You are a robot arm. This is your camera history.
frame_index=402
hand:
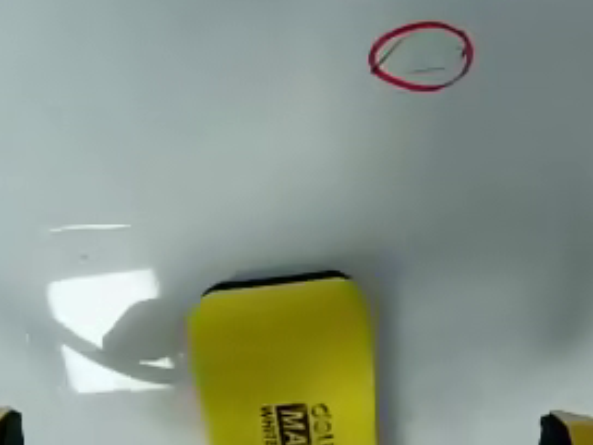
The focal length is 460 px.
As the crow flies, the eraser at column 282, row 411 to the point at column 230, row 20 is 123 millimetres.
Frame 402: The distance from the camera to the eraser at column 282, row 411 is 117 millimetres.
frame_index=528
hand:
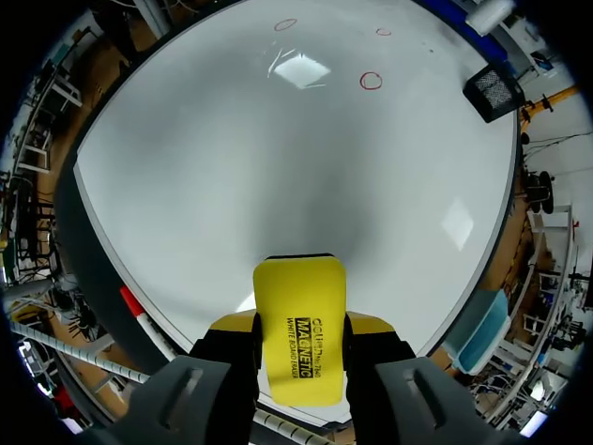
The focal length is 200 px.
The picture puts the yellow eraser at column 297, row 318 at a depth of 87 millimetres.
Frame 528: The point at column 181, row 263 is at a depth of 160 millimetres.
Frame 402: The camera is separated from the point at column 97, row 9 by 142 millimetres.
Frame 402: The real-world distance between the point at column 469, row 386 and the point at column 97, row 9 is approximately 188 millimetres.
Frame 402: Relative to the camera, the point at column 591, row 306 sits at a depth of 146 millimetres.
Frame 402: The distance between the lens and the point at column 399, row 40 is 144 millimetres.
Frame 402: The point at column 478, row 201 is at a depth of 145 millimetres.
